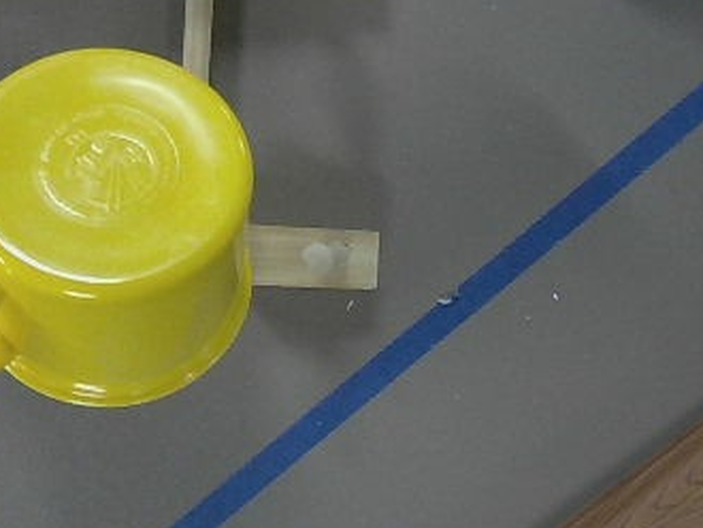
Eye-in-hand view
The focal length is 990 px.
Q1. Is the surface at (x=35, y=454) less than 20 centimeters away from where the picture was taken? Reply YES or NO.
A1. NO.

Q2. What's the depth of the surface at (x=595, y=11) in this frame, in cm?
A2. 32 centimeters.

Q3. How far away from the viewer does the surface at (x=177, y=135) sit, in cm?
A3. 23 centimeters.

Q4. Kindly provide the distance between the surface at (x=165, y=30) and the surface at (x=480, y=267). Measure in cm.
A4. 13 centimeters.

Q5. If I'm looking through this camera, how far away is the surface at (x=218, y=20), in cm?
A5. 33 centimeters.

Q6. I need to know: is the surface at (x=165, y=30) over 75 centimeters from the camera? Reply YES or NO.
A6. NO.

